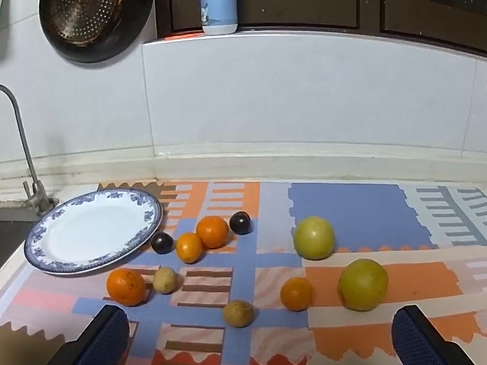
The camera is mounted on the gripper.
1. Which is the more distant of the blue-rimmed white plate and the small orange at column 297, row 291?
The blue-rimmed white plate.
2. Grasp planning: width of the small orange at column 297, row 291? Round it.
3 centimeters.
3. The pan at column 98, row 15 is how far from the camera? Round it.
38 centimeters.
